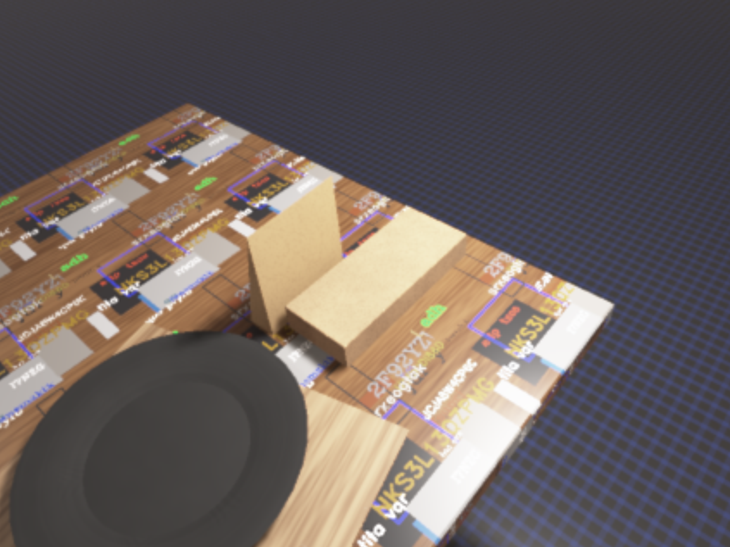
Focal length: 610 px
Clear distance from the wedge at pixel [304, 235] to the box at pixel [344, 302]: 6mm
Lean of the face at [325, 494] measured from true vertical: 90°
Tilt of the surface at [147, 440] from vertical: 90°
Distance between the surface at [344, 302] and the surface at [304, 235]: 77mm
